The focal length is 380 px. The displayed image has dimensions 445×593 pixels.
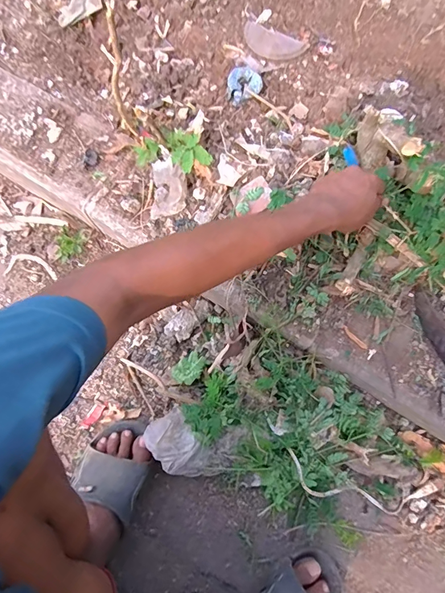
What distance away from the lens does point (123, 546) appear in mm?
580

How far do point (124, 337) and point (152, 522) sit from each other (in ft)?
0.95

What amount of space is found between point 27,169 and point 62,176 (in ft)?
0.22

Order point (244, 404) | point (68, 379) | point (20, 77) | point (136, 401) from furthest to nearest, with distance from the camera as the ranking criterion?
point (20, 77) > point (136, 401) > point (244, 404) > point (68, 379)

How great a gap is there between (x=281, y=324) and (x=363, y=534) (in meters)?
0.34

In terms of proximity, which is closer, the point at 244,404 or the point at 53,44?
the point at 244,404

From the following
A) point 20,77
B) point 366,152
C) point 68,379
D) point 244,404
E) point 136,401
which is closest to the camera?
point 68,379

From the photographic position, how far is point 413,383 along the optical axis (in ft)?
1.73

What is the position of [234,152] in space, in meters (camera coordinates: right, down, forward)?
(0.019, -0.221, 0.591)

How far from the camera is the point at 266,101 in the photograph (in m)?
0.65

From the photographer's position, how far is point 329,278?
552 millimetres

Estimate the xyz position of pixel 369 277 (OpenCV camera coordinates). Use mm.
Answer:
(209, -27, 547)

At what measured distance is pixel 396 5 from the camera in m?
0.72

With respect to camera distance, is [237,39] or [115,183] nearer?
[115,183]

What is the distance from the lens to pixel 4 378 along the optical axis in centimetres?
21.8

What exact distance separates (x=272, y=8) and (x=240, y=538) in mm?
897

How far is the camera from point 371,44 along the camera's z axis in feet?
2.27

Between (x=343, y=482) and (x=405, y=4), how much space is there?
859 millimetres

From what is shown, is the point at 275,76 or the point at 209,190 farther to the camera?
the point at 275,76

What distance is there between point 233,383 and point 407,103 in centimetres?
54.7

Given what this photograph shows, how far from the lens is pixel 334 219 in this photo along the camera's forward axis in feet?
1.34

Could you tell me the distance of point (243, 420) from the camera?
582mm

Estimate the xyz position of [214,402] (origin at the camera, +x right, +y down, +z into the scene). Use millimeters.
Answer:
(-12, 160, 580)
